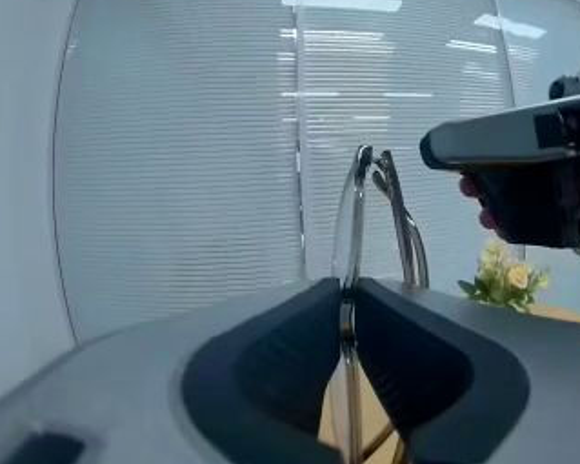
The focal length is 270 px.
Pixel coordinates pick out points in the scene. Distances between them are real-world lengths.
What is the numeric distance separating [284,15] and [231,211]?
82.2 centimetres

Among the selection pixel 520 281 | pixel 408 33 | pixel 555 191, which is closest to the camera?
pixel 555 191

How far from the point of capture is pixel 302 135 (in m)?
0.991

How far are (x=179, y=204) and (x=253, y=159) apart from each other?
333 millimetres

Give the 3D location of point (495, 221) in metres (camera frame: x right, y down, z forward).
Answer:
(0.137, 0.000, 0.157)

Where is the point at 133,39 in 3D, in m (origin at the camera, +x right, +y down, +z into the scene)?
(-0.693, -0.733, 0.906)

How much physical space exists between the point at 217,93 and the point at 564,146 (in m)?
1.080

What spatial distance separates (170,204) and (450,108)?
1.227 meters

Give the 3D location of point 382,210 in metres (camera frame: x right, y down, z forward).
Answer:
(0.364, -0.076, 1.052)

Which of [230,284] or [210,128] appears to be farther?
[230,284]

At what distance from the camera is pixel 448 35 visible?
0.889m

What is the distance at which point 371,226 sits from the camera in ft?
3.497

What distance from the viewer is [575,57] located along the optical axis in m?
0.883

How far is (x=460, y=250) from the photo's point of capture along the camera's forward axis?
110.4 cm

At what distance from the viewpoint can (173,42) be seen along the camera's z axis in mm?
913

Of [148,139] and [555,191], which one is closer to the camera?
[555,191]

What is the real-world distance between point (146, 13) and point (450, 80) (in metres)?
1.379

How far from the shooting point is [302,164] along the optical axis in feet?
3.333

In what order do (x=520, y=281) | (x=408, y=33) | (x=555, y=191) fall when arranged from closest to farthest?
1. (x=555, y=191)
2. (x=520, y=281)
3. (x=408, y=33)

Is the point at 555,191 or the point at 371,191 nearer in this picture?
the point at 555,191

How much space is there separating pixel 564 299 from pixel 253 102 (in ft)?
6.654

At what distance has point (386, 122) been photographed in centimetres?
98.1

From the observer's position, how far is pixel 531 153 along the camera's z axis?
10.5cm
